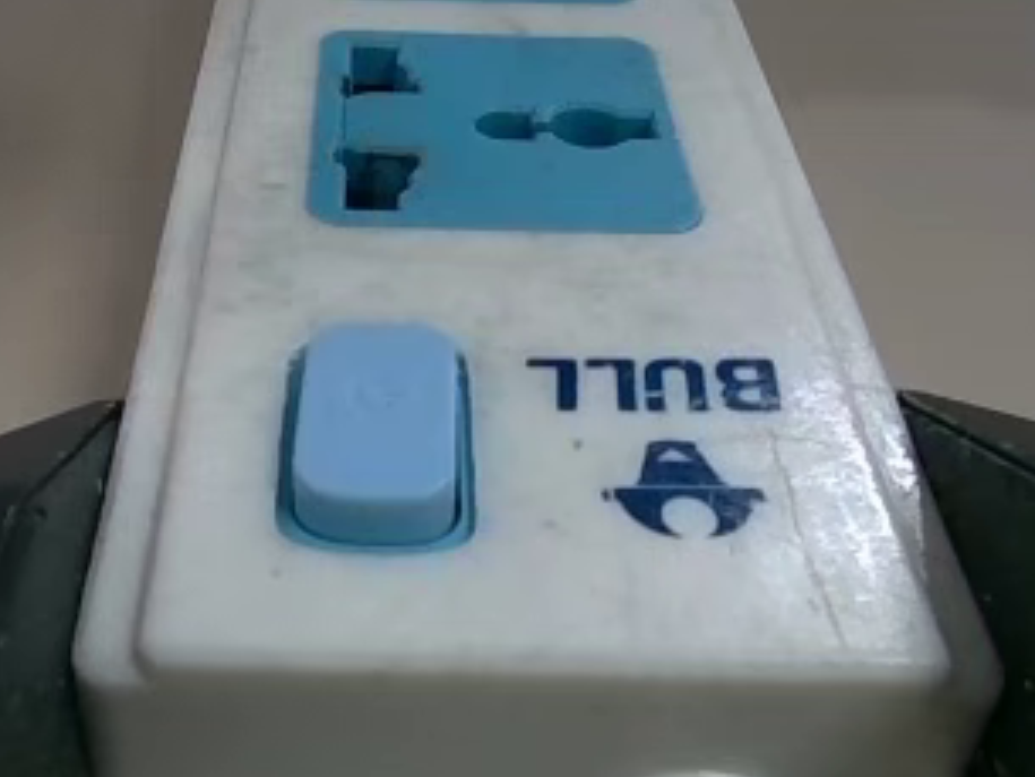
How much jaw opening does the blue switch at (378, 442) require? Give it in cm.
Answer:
Approx. 1.2 centimeters.
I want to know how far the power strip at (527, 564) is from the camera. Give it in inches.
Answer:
Approx. 3.3 inches.
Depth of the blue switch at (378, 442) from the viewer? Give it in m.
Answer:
Approx. 0.088 meters.
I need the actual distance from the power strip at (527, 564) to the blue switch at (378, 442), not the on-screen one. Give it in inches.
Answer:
Approx. 0.5 inches.
